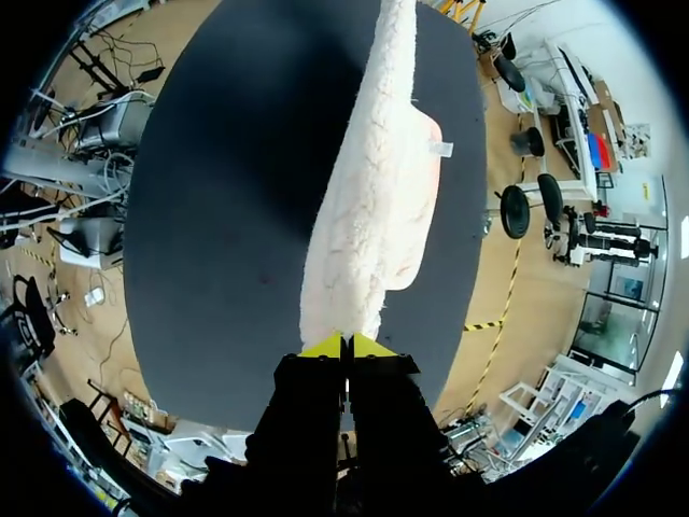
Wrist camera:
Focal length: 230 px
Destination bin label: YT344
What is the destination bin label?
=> The destination bin label is YT344.
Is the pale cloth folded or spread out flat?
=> Folded over lengthwise
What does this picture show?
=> A fisheye view of a gripper with yellow-tipped jaws at a pale, fluffy folded cloth on a dark table in a cluttered workspace.
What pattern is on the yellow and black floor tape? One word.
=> Striped
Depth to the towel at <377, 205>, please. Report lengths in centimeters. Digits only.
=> 13.0
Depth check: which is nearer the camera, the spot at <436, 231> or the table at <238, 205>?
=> table at <238, 205>
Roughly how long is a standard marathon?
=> A standard marathon is about 42.2 kilometres long.
